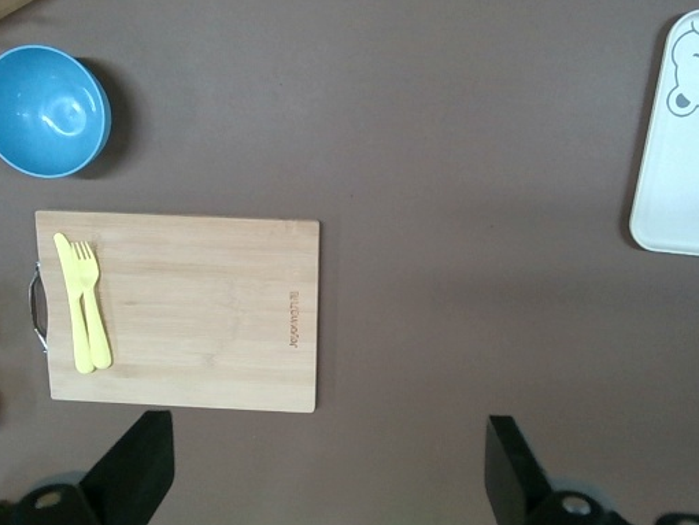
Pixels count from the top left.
**Question:** What's the depth to the spot at (69, 448)?
a) 143.8 cm b) 70.0 cm
**Answer:** b

**Question:** What is the Euclidean distance between the cutting board @ (195, 307) and the spot at (69, 448)?
a) 26.6 cm b) 42.2 cm
**Answer:** a

**Question:** Would the cutting board @ (195, 307) be more than 30 cm from the camera in this shot?
a) Yes b) No
**Answer:** a

